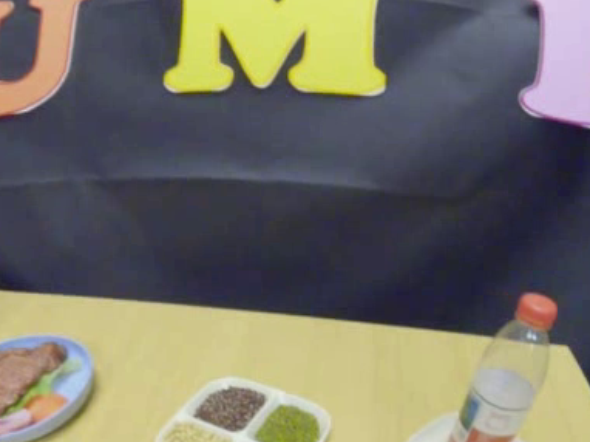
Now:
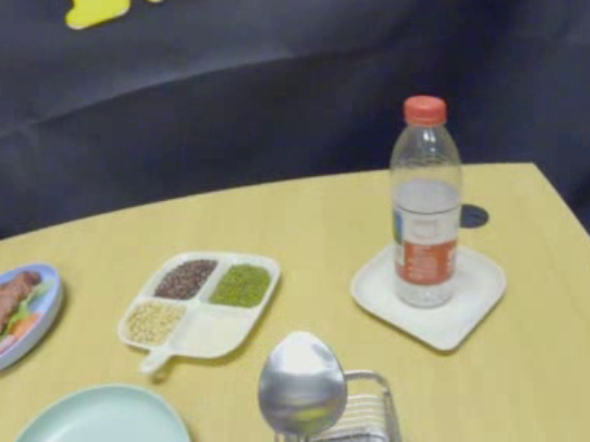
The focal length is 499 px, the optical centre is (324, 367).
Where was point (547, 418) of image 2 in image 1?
out of view
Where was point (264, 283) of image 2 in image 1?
[315, 433]
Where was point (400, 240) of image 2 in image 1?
[468, 425]
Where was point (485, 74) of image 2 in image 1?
[542, 241]
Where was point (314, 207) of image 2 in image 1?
[362, 355]
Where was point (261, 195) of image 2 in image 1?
[310, 327]
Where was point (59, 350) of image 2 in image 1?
out of view
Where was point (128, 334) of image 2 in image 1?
out of view
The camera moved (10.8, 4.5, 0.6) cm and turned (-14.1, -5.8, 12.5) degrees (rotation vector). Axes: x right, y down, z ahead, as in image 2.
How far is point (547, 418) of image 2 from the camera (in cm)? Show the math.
Match in image 1: out of view, so can't triangulate
Depth ≈ 37.5 cm
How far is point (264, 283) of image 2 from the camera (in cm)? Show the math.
Match in image 1: (315, 433)
Lens distortion: too large to triangulate
Depth ≈ 52.0 cm
